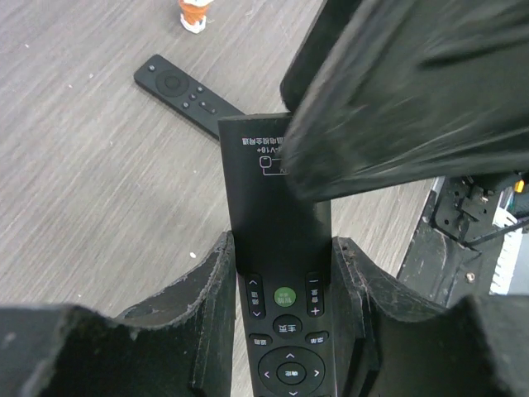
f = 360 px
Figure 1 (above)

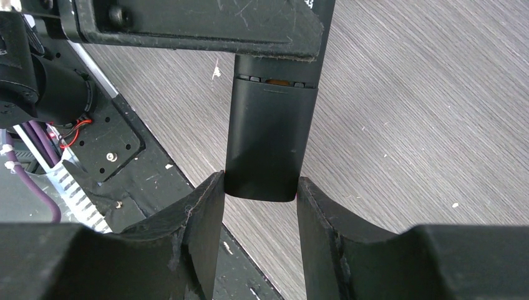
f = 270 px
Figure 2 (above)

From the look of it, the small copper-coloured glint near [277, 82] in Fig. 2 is 12.4 centimeters from the camera.
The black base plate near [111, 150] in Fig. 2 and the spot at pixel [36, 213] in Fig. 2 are 12.0 centimeters apart.
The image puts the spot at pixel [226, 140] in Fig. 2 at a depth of 29.0 centimeters.
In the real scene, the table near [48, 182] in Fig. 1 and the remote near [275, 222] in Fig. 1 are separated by 28.1 centimeters, point to point.
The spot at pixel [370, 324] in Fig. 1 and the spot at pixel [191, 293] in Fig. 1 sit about 4.3 centimeters from each other.
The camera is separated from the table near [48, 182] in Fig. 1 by 33.5 centimeters.
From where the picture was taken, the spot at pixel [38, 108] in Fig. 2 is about 24.5 centimeters away.
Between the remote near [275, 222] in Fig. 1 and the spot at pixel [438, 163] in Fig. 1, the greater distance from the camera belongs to the remote near [275, 222] in Fig. 1.
